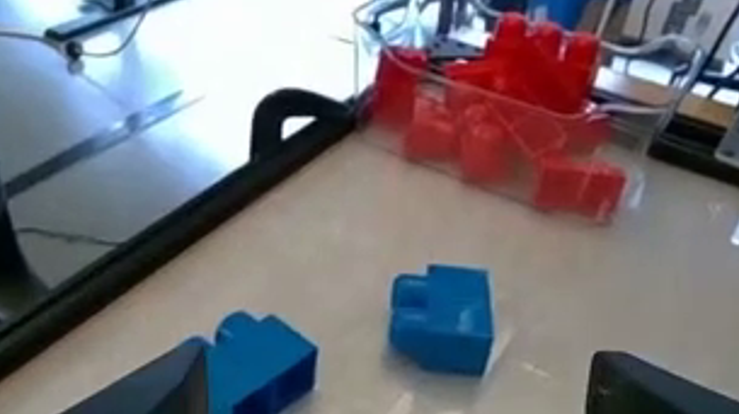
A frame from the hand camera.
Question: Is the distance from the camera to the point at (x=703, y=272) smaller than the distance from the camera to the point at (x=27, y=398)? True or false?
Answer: False

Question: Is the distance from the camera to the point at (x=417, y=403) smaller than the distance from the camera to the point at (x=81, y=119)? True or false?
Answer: True

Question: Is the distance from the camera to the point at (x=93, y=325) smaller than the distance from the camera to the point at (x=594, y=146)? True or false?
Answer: True

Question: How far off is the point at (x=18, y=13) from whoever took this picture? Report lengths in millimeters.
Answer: 3006 millimeters

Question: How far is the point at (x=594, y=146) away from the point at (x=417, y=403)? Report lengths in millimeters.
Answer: 254 millimeters

